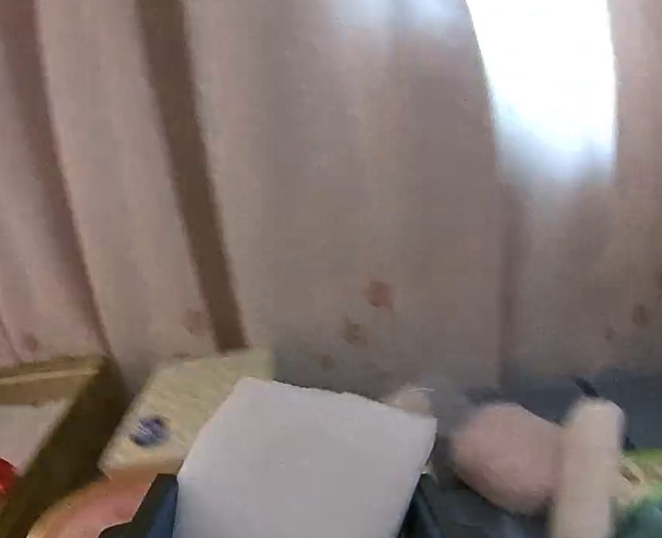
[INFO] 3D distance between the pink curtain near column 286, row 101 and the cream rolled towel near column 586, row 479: 276 mm
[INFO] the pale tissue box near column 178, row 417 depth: 259 mm
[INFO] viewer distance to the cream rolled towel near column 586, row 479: 196 mm
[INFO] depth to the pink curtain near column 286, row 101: 291 mm
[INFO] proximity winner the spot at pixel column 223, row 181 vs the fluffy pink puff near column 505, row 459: The fluffy pink puff near column 505, row 459
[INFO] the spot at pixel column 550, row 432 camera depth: 243 mm
